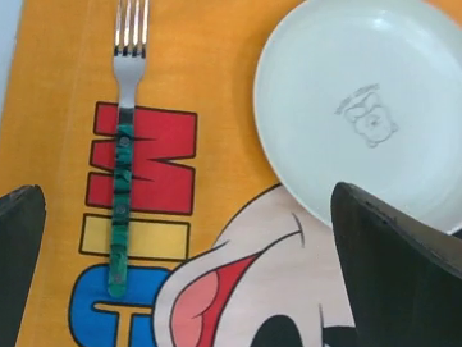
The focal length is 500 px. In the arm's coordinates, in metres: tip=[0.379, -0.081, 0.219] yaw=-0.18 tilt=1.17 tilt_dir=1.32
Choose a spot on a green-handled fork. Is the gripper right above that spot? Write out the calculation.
Green-handled fork: at (124, 172)
Where the gripper would land: (140, 248)
Offset right in the image ≈ -0.013 m
Offset up in the image ≈ 0.050 m
Image right, in the arm's axes = (cos(yaw), sin(yaw)) = (cos(-0.18), sin(-0.18)) = (0.984, -0.179)
Image up, in the arm's axes = (-sin(yaw), cos(yaw)) = (0.179, 0.984)
Move = offset right * image right + offset up * image up = -0.013 * (0.984, -0.179) + 0.050 * (0.179, 0.984) = (-0.004, 0.052) m
New position = tip + move = (0.379, -0.081) + (-0.004, 0.052) = (0.375, -0.029) m
Distance to move = sqrt((-0.004)^2 + 0.052^2) = 0.052 m
Lined up (within 0.02 m)? 0.052 >= 0.02, so no
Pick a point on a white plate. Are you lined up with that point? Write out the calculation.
White plate: at (380, 108)
Where the gripper would land: (140, 248)
Offset right in the image ≈ 0.184 m
Offset up in the image ≈ 0.109 m
Image right, in the arm's axes = (cos(yaw), sin(yaw)) = (cos(-0.18), sin(-0.18)) = (0.984, -0.179)
Image up, in the arm's axes = (-sin(yaw), cos(yaw)) = (0.179, 0.984)
Move = offset right * image right + offset up * image up = 0.184 * (0.984, -0.179) + 0.109 * (0.179, 0.984) = (0.201, 0.074) m
New position = tip + move = (0.379, -0.081) + (0.201, 0.074) = (0.580, -0.007) m
Distance to move = sqrt(0.201^2 + 0.074^2) = 0.214 m
Lined up (within 0.02 m)? 0.214 >= 0.02, so no
